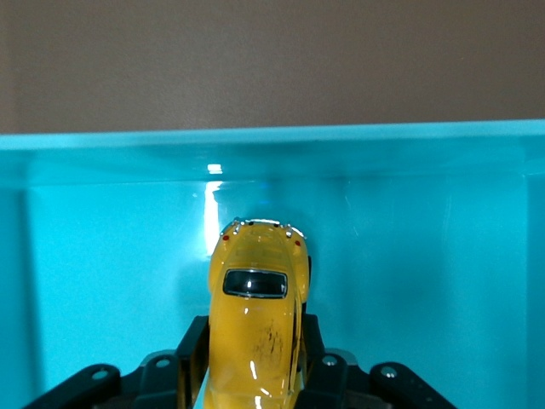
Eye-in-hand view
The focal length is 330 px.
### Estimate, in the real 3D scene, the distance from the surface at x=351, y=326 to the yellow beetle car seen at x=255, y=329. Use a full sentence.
distance from the surface at x=351, y=326 to the yellow beetle car seen at x=255, y=329 is roughly 3.2 in

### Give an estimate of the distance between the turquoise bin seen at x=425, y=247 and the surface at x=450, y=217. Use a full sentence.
From the turquoise bin seen at x=425, y=247 to the surface at x=450, y=217 it is 0.8 in.

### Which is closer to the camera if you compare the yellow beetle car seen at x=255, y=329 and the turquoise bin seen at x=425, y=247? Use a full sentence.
Between the yellow beetle car seen at x=255, y=329 and the turquoise bin seen at x=425, y=247, the one closer to the camera is the yellow beetle car.

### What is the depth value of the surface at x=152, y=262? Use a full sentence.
In this image, the depth of the surface at x=152, y=262 is roughly 7.1 in.

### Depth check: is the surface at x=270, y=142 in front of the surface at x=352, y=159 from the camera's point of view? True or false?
true

